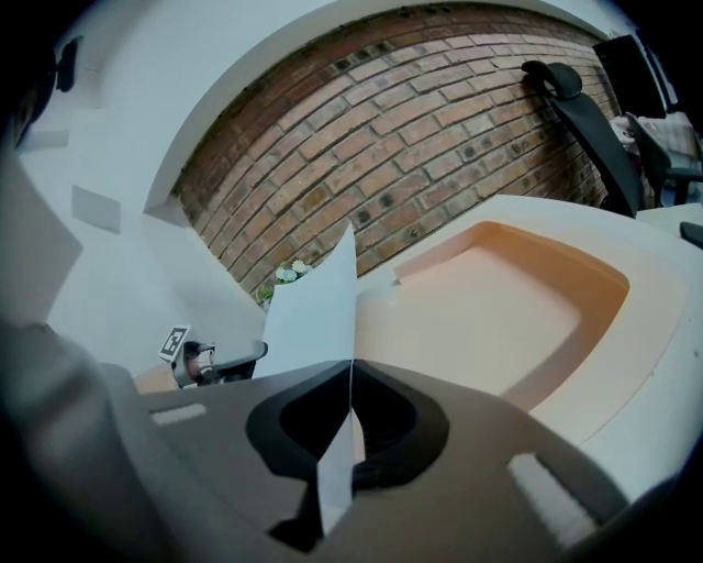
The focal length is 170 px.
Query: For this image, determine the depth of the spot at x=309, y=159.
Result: about 15.3 in
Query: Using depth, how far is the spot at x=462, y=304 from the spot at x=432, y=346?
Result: about 3.0 in
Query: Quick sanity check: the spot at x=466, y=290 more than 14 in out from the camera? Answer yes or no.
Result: no
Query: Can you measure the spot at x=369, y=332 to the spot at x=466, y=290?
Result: about 6.9 in
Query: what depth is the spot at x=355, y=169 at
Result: about 15.6 in
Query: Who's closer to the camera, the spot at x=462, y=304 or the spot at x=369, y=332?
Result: the spot at x=462, y=304
